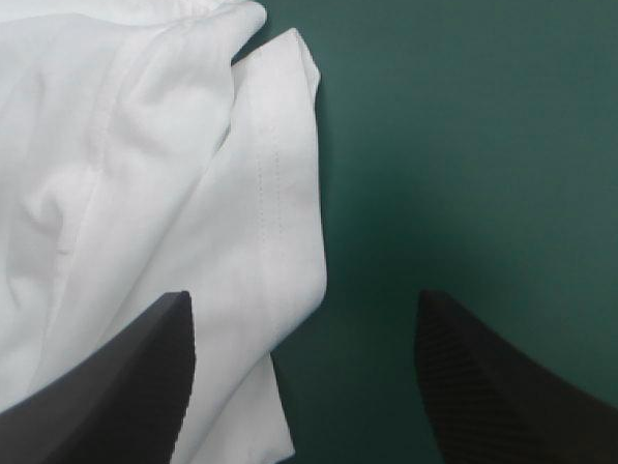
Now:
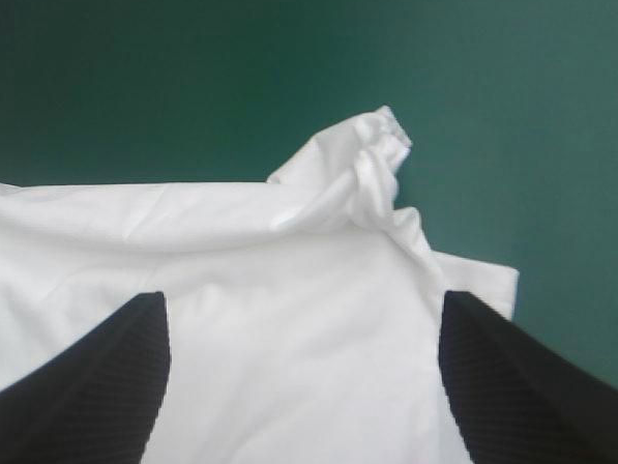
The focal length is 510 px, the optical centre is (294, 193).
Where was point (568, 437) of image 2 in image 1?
on the gripper
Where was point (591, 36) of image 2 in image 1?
out of view
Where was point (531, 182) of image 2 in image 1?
out of view
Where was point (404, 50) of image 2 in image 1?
out of view
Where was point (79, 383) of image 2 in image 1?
on the gripper
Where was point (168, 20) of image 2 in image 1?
out of view
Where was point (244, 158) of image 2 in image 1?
out of view
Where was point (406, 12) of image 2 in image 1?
out of view
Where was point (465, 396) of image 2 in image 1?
on the gripper
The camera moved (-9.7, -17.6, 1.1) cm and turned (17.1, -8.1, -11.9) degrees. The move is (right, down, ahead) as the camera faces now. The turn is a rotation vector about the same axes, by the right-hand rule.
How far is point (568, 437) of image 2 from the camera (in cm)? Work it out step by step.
Same point in image 1: it moves with the camera, so can't triangulate
Depth ≈ 6.8 cm
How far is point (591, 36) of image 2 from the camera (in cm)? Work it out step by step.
Same point in image 1: out of view, so can't triangulate
Depth ≈ 26.1 cm
